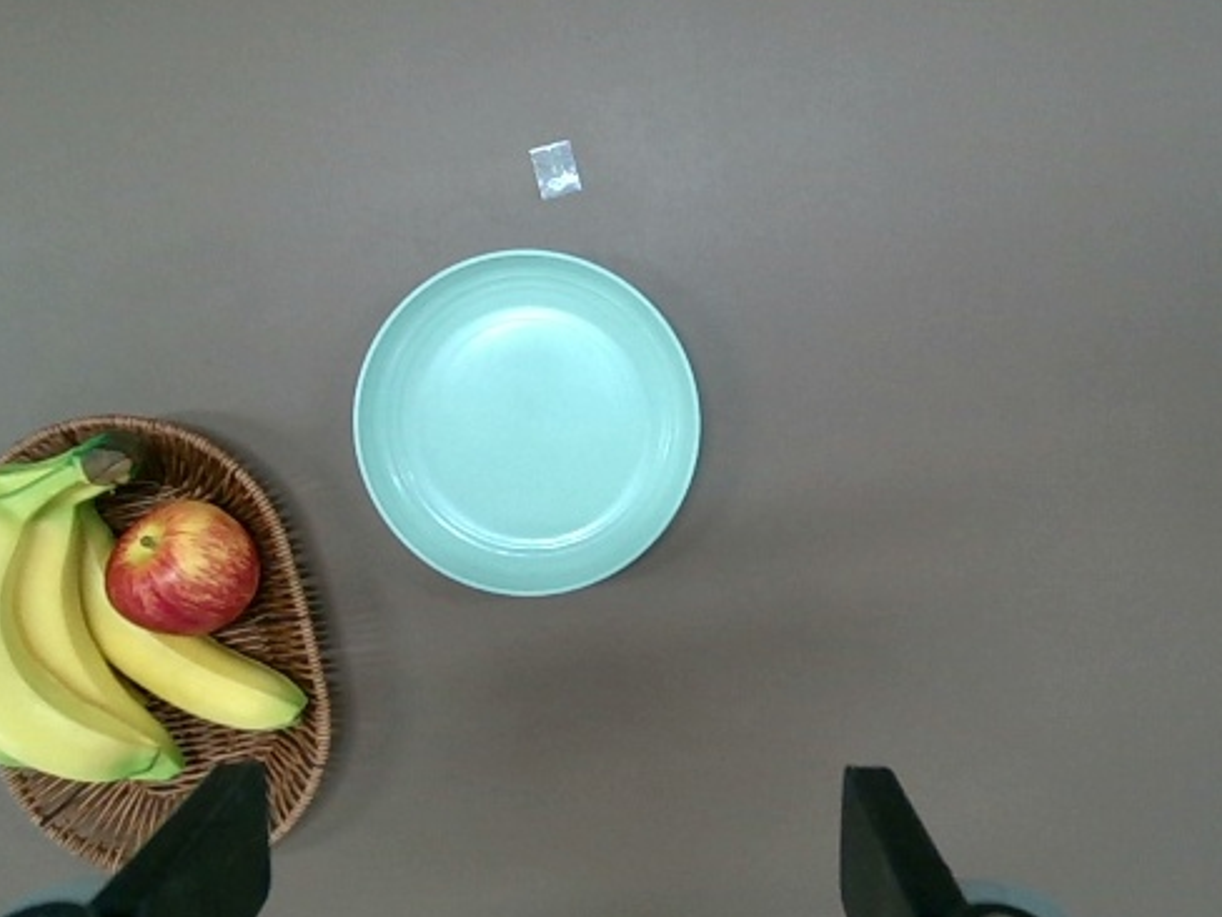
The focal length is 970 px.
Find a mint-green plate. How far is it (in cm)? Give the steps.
Position in the image: (524, 394)
Endpoints: (354, 423), (699, 423)
Apparent size = 699 - 354 = 345 px
Real size ≈ 19.7 cm
Depth = focal length × real size / apparent size = 970 × 19.7 / 345 = 55.4 cm
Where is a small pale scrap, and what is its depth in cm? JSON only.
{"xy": [552, 159], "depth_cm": 56.2}
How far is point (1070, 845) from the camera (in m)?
0.596
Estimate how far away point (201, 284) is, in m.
0.573
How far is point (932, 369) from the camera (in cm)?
57.0
